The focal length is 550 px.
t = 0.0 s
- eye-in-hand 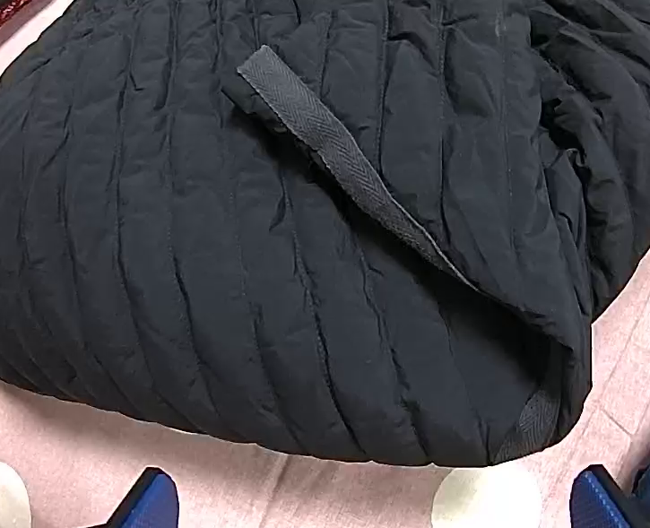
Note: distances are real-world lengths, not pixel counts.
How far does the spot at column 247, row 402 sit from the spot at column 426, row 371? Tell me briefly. About 7.0 cm, straight-line.
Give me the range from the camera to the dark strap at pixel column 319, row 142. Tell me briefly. Close to 20.7 cm.
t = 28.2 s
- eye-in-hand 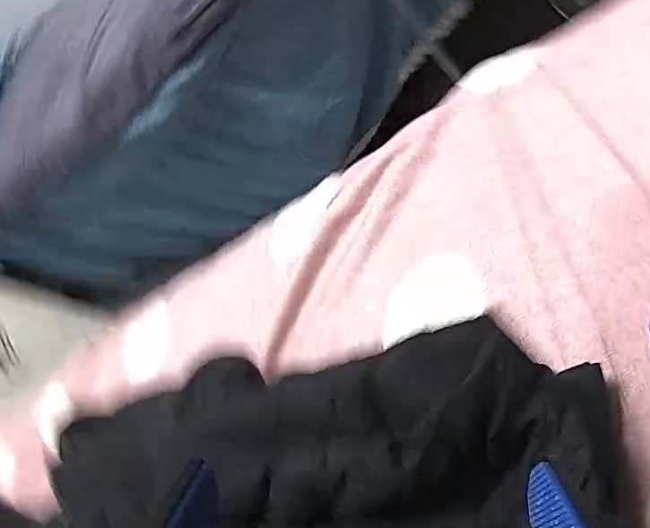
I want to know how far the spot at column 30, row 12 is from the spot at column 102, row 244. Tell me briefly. roughly 86.6 cm
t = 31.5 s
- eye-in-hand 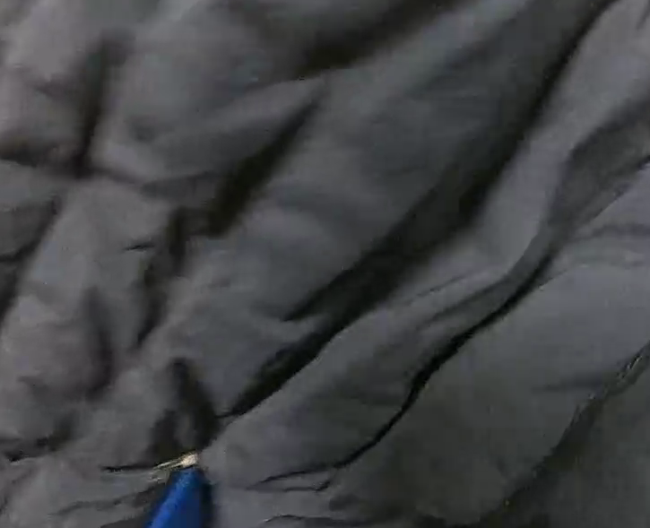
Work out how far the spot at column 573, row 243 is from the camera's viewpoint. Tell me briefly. The depth is 10.0 cm.
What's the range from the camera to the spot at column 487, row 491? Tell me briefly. About 9.1 cm from the camera.
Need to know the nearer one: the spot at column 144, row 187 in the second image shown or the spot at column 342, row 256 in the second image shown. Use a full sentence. Pretty sure it's the spot at column 342, row 256 in the second image shown.
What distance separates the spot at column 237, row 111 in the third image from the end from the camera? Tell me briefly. Depth: 23.9 cm.
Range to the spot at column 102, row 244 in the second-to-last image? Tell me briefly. Estimated at 149.8 cm.
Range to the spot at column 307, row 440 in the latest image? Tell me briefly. It's 10.2 cm away.
